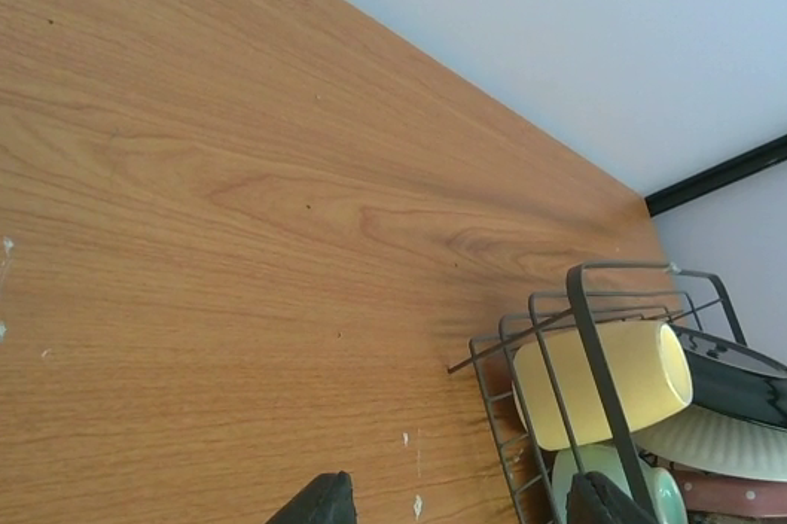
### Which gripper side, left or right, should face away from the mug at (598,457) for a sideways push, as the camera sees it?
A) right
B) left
B

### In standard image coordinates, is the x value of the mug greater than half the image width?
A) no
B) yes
B

